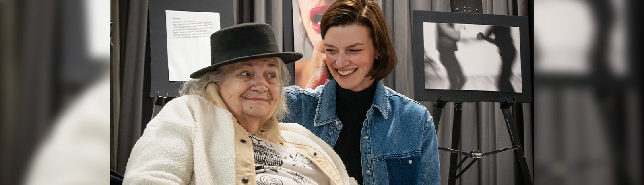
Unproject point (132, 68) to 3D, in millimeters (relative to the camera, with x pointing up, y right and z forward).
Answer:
(168, -1351, 3334)

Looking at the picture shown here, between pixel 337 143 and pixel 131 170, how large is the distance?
2.82ft

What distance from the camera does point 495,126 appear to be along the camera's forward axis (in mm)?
4141

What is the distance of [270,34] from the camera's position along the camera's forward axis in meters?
1.72

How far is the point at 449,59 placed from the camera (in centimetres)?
340

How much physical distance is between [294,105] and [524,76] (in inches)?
85.5

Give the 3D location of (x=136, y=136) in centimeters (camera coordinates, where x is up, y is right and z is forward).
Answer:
(-31, -132, 333)

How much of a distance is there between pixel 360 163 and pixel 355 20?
0.58 m

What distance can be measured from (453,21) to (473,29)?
191mm

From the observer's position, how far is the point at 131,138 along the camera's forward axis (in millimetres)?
3350

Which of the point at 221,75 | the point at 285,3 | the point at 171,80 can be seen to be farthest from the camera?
the point at 285,3

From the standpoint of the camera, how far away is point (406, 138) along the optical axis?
1.91 metres

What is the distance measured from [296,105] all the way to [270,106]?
13.4 inches

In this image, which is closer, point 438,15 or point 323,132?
point 323,132

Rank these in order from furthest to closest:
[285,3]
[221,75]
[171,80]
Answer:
[285,3] > [171,80] > [221,75]

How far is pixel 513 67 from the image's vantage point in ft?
11.4

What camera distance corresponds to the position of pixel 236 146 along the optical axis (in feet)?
4.87

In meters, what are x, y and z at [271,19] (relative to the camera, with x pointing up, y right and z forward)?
(0.56, -0.39, 3.63)

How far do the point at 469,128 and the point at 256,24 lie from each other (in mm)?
2914

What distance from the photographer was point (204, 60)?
3.09 metres

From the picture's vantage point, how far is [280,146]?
164 centimetres

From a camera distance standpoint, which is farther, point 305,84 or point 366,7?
point 305,84

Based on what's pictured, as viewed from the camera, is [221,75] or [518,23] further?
[518,23]
